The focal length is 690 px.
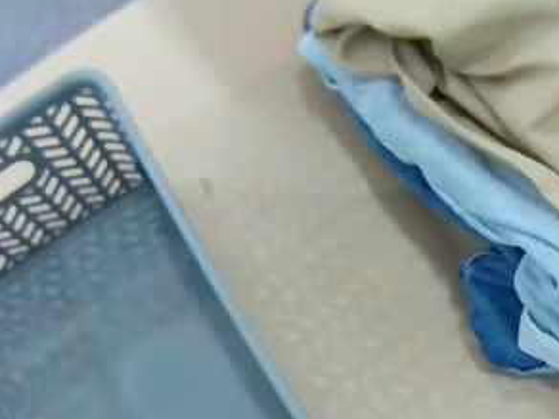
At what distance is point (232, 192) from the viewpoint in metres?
0.476

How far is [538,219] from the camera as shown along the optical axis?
330 millimetres

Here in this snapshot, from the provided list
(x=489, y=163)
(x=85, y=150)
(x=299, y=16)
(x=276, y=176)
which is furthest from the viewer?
(x=299, y=16)

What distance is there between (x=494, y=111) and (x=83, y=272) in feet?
0.951

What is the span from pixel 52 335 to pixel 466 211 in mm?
286

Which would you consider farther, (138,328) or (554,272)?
(138,328)

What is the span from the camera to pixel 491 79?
0.361 meters

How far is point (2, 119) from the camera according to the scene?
14.92 inches

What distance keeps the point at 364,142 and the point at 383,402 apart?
0.581 ft

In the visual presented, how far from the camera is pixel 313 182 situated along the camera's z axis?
18.47 inches

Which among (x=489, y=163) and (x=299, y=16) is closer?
(x=489, y=163)

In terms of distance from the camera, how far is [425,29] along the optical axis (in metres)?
0.344

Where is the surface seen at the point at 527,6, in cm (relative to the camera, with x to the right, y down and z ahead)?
(12.3, -10.6, 33.1)

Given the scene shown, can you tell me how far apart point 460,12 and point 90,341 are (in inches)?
12.15

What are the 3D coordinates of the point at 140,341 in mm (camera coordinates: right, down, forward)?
(-92, 84, 445)

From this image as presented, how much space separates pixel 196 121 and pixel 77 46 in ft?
0.456

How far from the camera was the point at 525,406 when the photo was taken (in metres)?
0.390

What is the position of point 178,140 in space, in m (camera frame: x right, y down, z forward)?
(-0.073, -0.050, 0.500)

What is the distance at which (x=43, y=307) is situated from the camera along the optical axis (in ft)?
1.526

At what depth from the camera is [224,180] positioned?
48.1cm

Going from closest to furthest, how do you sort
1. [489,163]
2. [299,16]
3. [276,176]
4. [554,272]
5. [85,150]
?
[554,272] → [489,163] → [85,150] → [276,176] → [299,16]

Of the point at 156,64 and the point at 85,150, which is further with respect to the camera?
the point at 156,64

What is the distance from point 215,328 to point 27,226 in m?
0.146
